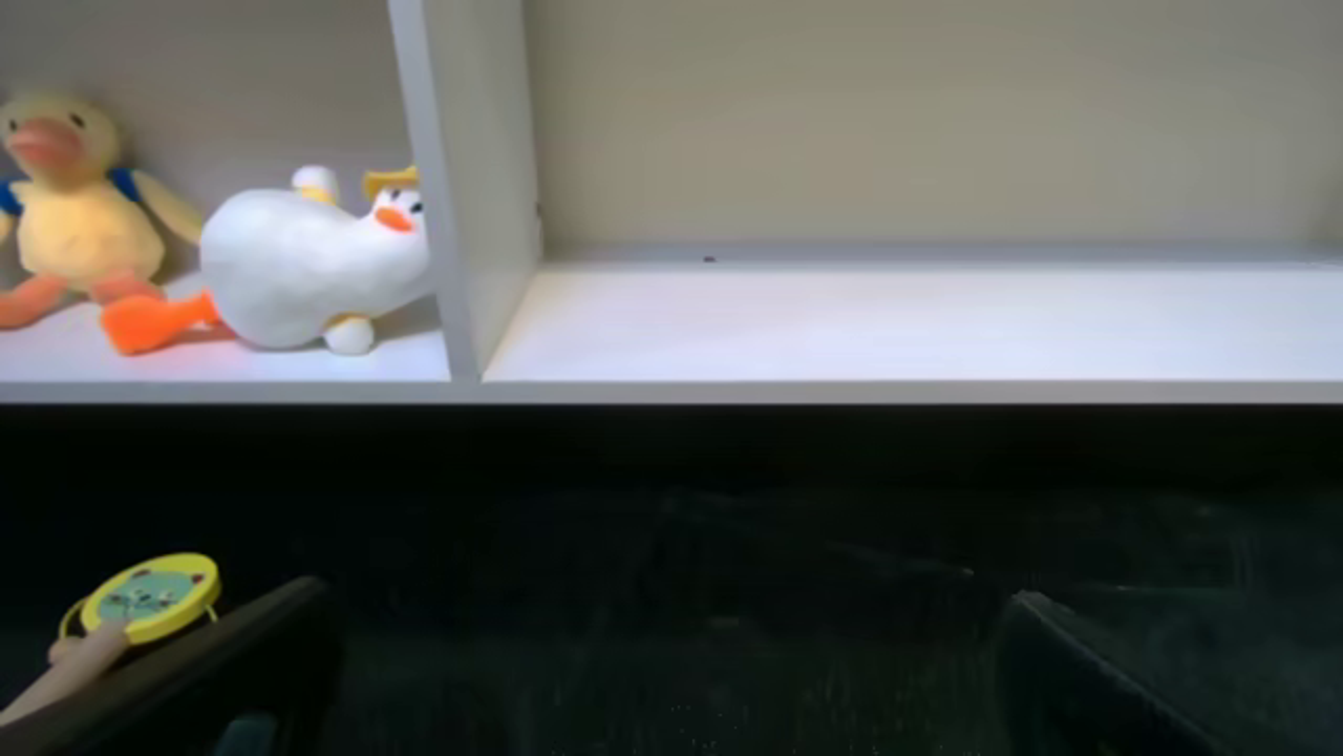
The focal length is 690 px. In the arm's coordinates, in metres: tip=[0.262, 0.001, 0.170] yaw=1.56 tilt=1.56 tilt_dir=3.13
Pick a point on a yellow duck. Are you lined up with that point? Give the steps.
Yellow duck: pixel (91, 244)
Where the gripper would land, going straight down: below the image
Error right in the image ≈ -0.329 m
Error up in the image ≈ 0.295 m
Image right, in the arm's axes = (cos(yaw), sin(yaw)) = (cos(1.56), sin(1.56)) = (0.011, 1.000)
Image up, in the arm's axes = (-sin(yaw), cos(yaw)) = (-1.000, 0.011)
Move = error right × image right + error up × image up = -0.329 × (0.011, 1.000) + 0.295 × (-1.000, 0.011) = (-0.299, -0.326) m
Target = tip + move = (0.262, 0.001) + (-0.299, -0.326) = (-0.037, -0.325) m
Length of the move = √((-0.299)² + (-0.326)²) = 0.442 m
Lined up (within 0.02 m)? 0.442 ≥ 0.02, so no
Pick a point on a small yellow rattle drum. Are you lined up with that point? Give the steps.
Small yellow rattle drum: pixel (160, 595)
Where the gripper would land, going straight down: below the image
Error right in the image ≈ -0.224 m
Error up in the image ≈ 0.137 m
Image right, in the arm's axes = (cos(yaw), sin(yaw)) = (cos(1.56), sin(1.56)) = (0.011, 1.000)
Image up, in the arm's axes = (-sin(yaw), cos(yaw)) = (-1.000, 0.011)
Move = error right × image right + error up × image up = -0.224 × (0.011, 1.000) + 0.137 × (-1.000, 0.011) = (-0.139, -0.222) m
Target = tip + move = (0.262, 0.001) + (-0.139, -0.222) = (0.123, -0.221) m
Length of the move = √((-0.139)² + (-0.222)²) = 0.262 m
Lined up (within 0.02 m)? 0.262 ≥ 0.02, so no
